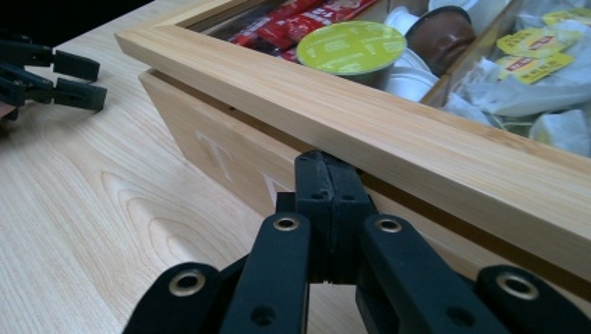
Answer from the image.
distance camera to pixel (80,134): 28.0 centimetres.
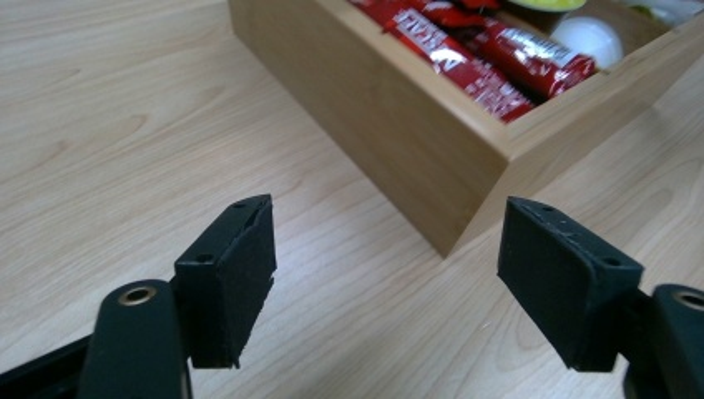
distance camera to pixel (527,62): 15.8 centimetres.
